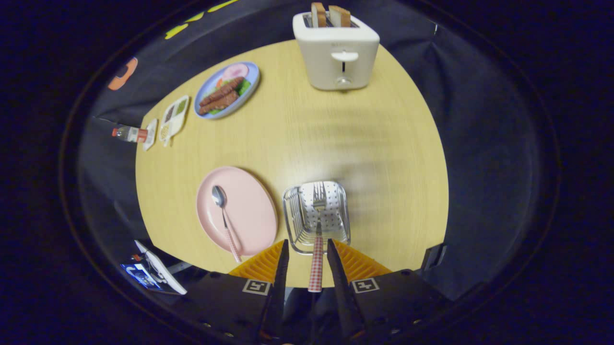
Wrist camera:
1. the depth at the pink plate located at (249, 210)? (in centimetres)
~28.3cm
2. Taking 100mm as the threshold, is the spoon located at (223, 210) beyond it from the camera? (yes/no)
Yes
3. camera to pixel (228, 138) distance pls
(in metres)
~0.298m
